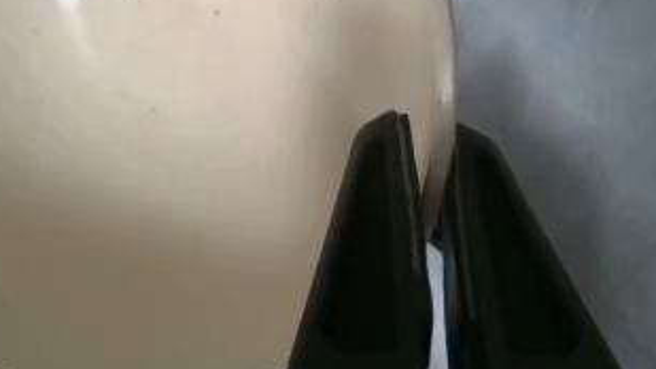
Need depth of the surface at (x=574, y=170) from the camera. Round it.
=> Somewhere near 0.63 m.
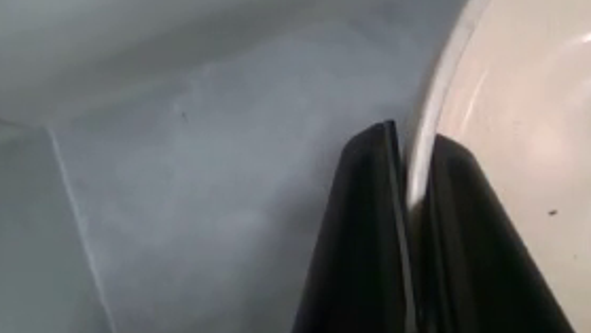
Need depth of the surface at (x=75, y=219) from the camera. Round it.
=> Somewhere near 0.71 m.
